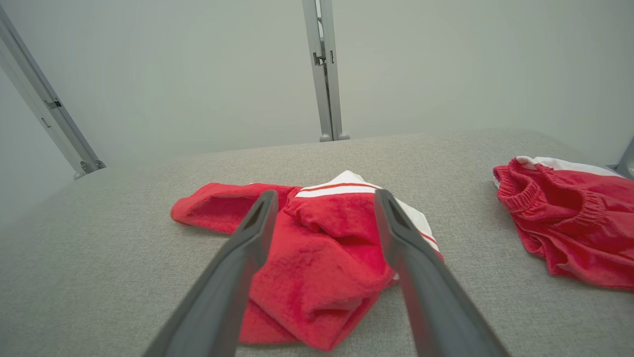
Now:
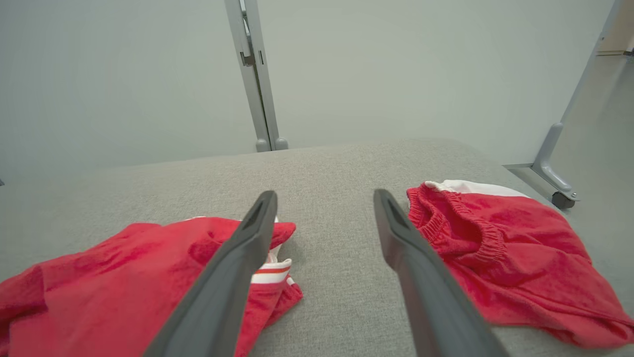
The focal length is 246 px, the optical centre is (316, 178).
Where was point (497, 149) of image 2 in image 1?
[576, 148]
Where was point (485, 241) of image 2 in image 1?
[586, 204]
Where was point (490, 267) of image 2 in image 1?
[590, 232]
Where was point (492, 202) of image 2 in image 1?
[586, 178]
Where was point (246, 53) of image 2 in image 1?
[319, 54]
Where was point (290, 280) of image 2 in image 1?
hidden
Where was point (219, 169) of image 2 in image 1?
[303, 152]
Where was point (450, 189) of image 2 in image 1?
[543, 164]
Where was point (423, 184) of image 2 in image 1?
[514, 159]
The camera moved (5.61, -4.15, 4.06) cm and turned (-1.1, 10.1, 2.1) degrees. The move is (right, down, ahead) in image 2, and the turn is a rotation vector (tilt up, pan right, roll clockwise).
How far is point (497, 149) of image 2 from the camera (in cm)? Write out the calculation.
Match in image 1: (576, 148)
Lens distortion: too large to triangulate
Depth by eye ≈ 88.1 cm
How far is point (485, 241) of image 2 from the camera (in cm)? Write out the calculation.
Match in image 1: (586, 204)
Lens distortion: too large to triangulate
Depth by eye ≈ 20.0 cm
